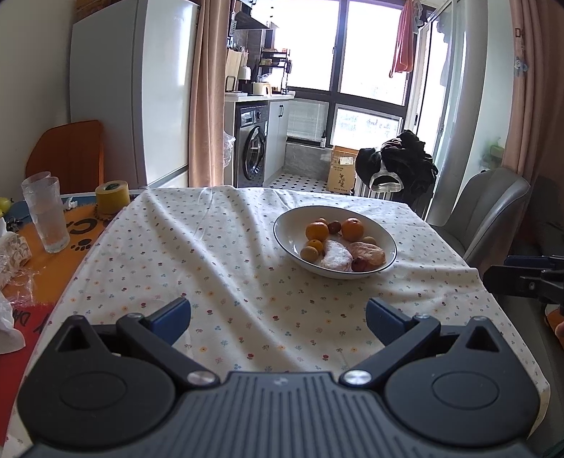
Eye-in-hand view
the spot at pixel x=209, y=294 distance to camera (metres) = 0.333
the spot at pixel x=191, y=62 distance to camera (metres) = 1.039
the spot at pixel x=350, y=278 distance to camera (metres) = 0.363
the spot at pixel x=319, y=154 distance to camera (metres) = 2.860
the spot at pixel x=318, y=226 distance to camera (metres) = 0.444
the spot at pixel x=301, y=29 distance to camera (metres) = 2.353
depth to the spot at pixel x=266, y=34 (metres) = 2.433
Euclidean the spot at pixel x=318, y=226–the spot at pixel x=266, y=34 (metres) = 2.970
